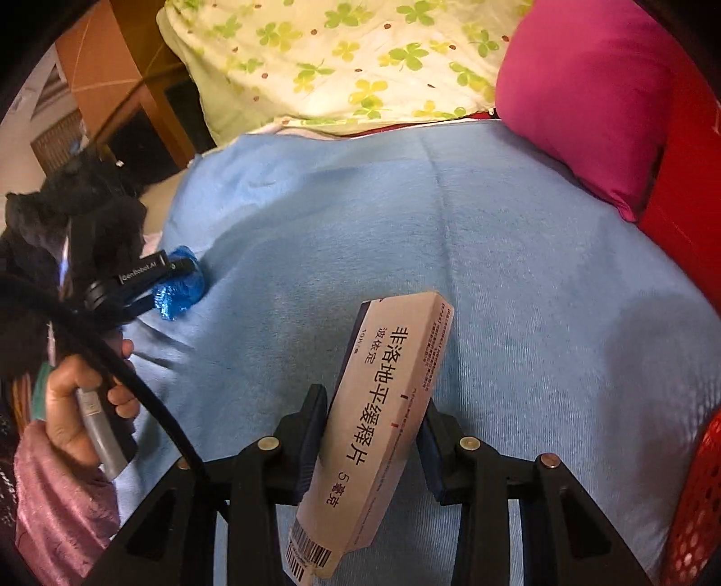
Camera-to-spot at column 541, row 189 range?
24 centimetres.

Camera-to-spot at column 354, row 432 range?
9 centimetres.

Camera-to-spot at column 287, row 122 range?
48 centimetres.

